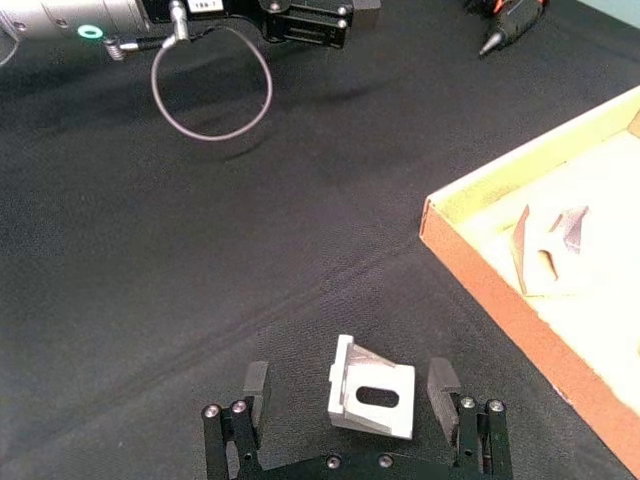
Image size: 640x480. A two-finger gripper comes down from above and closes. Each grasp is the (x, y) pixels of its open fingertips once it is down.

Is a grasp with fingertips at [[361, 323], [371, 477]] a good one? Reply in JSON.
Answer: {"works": true}

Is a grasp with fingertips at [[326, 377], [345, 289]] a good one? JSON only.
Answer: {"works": false, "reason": "finger_hits_object"}

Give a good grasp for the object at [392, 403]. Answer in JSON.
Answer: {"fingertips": [[349, 448], [367, 344]]}

